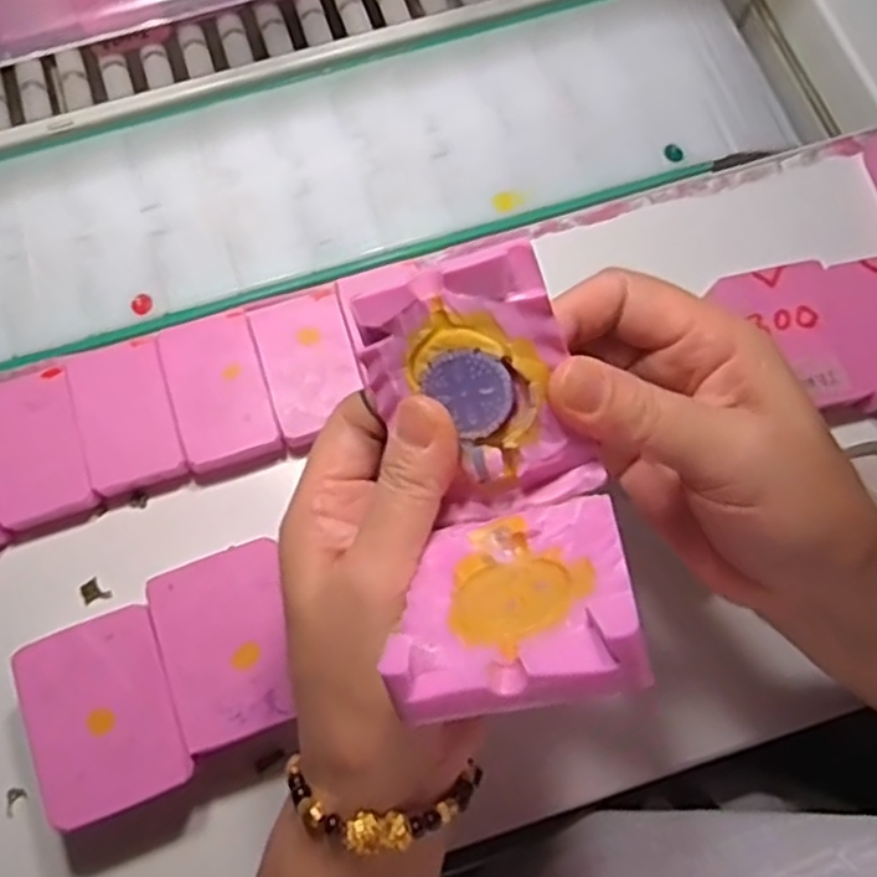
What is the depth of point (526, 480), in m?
0.186
